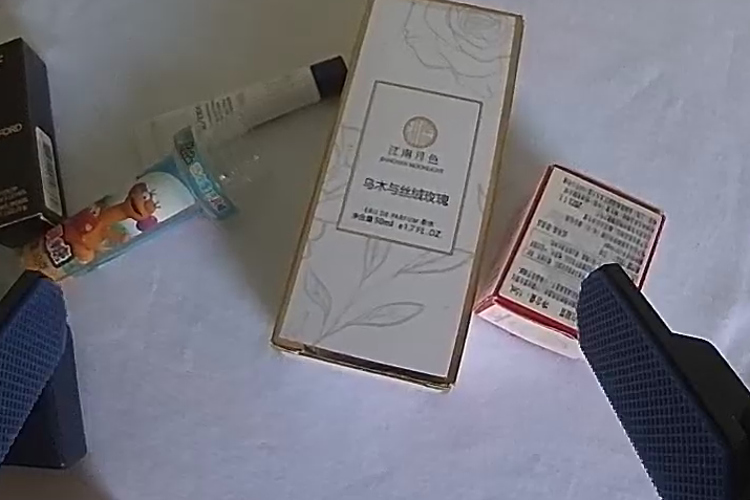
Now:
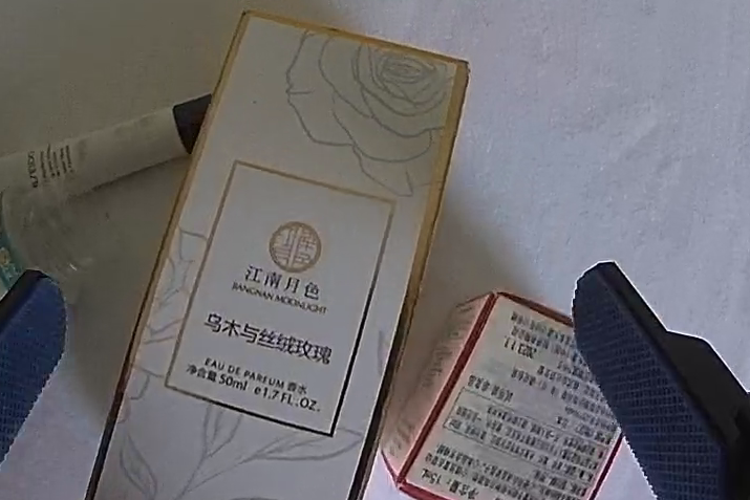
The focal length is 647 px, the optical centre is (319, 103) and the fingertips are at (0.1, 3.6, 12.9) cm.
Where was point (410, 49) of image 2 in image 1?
[483, 9]
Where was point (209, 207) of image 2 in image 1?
[361, 110]
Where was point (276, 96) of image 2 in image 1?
[399, 40]
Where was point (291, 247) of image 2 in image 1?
[417, 132]
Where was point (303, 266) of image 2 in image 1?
[426, 144]
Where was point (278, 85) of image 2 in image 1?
[399, 33]
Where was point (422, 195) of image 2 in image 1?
[499, 98]
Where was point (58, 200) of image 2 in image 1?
[223, 138]
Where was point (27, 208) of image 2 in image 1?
[210, 135]
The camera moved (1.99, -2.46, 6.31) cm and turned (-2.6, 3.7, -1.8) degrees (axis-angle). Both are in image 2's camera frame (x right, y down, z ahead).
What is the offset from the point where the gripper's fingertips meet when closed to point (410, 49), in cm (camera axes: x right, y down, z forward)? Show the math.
Match in image 1: (483, 9)
Lens distortion: small
Corrected for the turn = (483, 9) rotated by (2.6, -3.7, 1.8) degrees = (444, -15)
Shift in y = -15 - 49 = -64 px
Pixels from centre = -15 - 103 = -118 px
Depth = (focal length * move down - pixels from centre * move ahead) / shift = (647 * (-2.46) - (-118) * 6.31) / (-64) = (-1591.62 - (-744.58)) / (-64) = -847.04 / (-64) = 13.2 cm
Right of the camera = (x - centre x) * depth / focal length = (410 - 319) * 13.2 / 647 = 1.9 cm
Down from the camera = (y - centre y) * depth / focal length = (49 - 103) * 13.2 / 647 = -1.1 cm
Offset = (right, down, depth) - fingertips = (1.9, -1.1, 13.2) - (0.1, 3.6, 12.9) = (1.8, -4.7, 0.3) cm
Between the fingers? no
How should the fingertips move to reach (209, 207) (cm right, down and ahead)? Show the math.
Match in image 1: (361, 110)
Lens distortion: small
Corrected for the turn = (361, 110) rotated by (2.6, -3.7, 1.8) degrees = (319, 81)
Shift in y = 81 - 207 = -126 px
Pixels from centre = 81 - 103 = -22 px
Depth = (focal length * move down - pixels from centre * move ahead) / shift = (647 * (-2.46) - (-22) * 6.31) / (-126) = (-1591.62 - (-138.82)) / (-126) = -1452.8 / (-126) = 11.5 cm
Right of the camera = (x - centre x) * depth / focal length = (209 - 319) * 11.5 / 647 = -2.0 cm
Down from the camera = (y - centre y) * depth / focal length = (207 - 103) * 11.5 / 647 = 1.8 cm
Offset = (right, down, depth) - fingertips = (-2.0, 1.8, 11.5) - (0.1, 3.6, 12.9) = (-2.1, -1.8, -1.4) cm
Between the fingers? no
